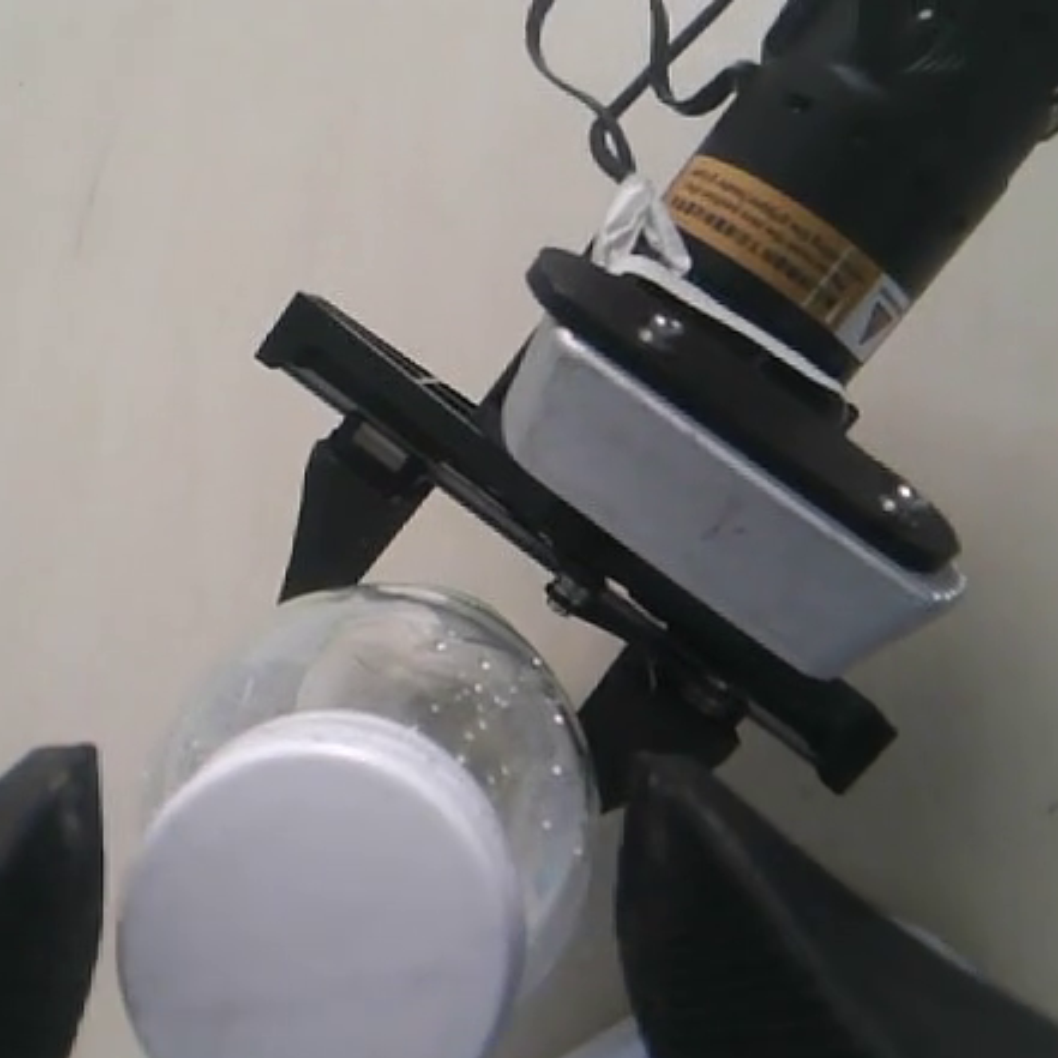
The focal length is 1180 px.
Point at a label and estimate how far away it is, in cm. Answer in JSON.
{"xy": [725, 205], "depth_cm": 23.4}
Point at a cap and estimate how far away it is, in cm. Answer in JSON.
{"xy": [325, 922], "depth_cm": 10.8}
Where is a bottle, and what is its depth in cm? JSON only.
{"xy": [356, 881], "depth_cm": 10.8}
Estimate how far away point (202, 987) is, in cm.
11.0
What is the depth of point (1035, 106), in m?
0.218
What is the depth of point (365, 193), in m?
0.382
